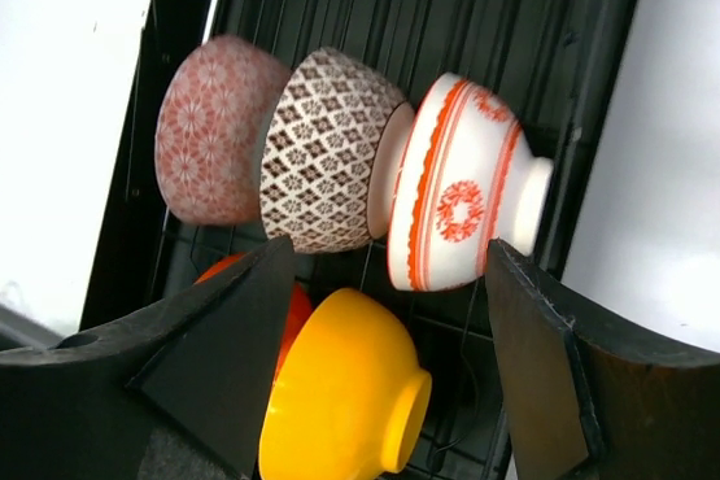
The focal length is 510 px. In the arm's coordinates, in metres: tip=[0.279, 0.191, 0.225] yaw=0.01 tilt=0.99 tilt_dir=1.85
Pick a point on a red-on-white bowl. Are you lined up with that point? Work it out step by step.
Red-on-white bowl: at (470, 188)
Spot straight below the gripper: (462, 240)
Offset right in the image ~ 0.004 m
Offset up in the image ~ 0.022 m
Image right, in the arm's axes = (cos(yaw), sin(yaw)) = (cos(0.01), sin(0.01)) = (1.000, 0.010)
Image up, in the arm's axes = (-sin(yaw), cos(yaw)) = (-0.010, 1.000)
Move = offset right * image right + offset up * image up = 0.004 * (1.000, 0.010) + 0.022 * (-0.010, 1.000) = (0.004, 0.022) m
Goal = tip + move = (0.279, 0.191) + (0.004, 0.022) = (0.283, 0.213) m
Distance to move = sqrt(0.004**2 + 0.022**2) = 0.022 m
Lined up (within 0.02 m)? 0.022 >= 0.02, so no
